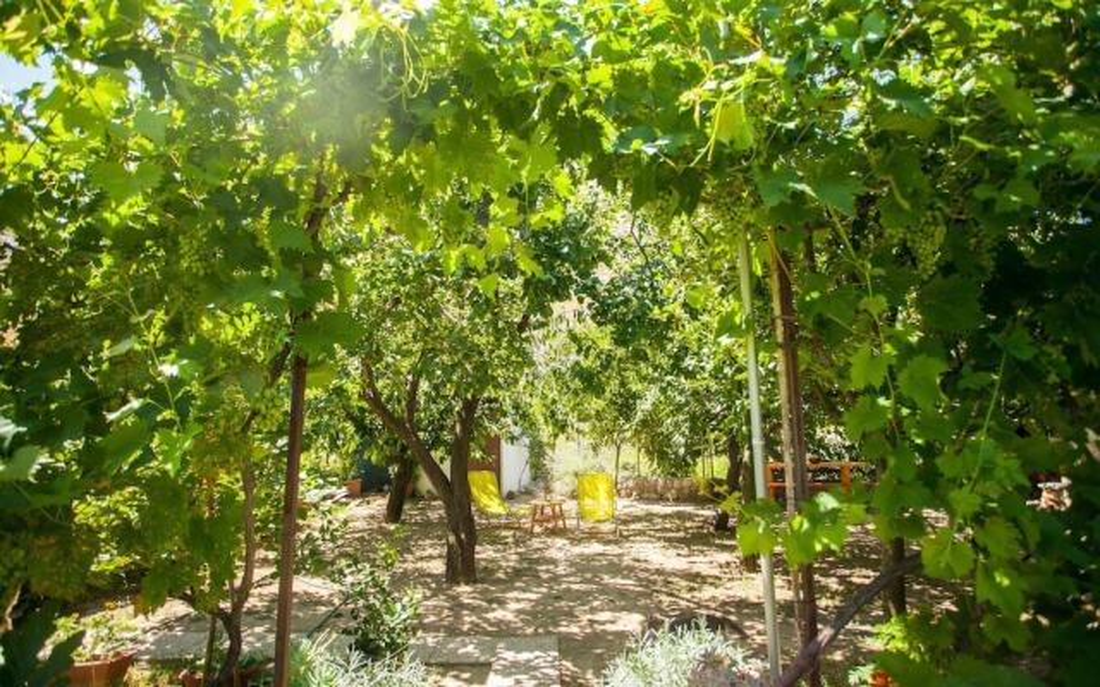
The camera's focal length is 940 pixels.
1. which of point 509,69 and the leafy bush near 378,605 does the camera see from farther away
The leafy bush near 378,605 is deeper.
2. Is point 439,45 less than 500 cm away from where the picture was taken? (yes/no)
yes
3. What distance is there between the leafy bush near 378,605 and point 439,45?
It comes to 302.4 cm.
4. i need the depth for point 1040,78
I'd estimate 258.9 cm.
